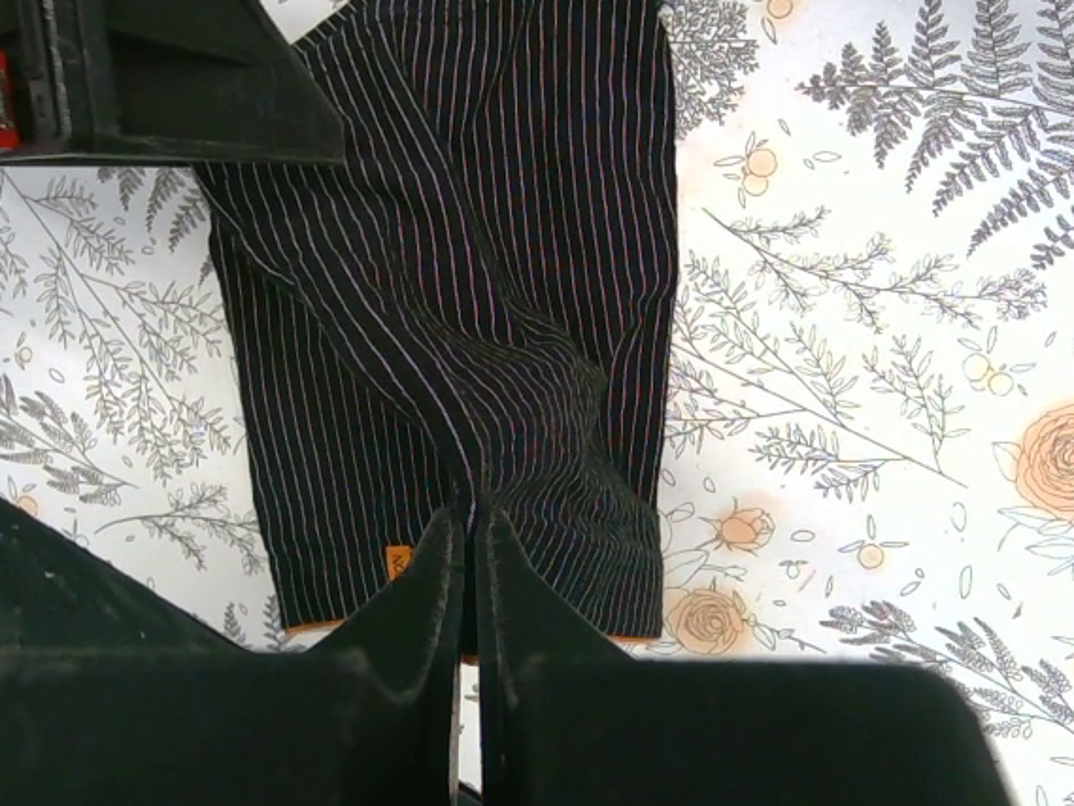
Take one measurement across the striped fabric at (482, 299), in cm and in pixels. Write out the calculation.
Actual size: about 17.2 cm
Endpoints: (226, 293), (671, 304)
Apparent size = sqrt((671 - 226)^2 + (304 - 293)^2) = 445 px
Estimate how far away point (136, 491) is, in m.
0.314
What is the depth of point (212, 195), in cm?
26.2
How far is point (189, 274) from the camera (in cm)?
29.8
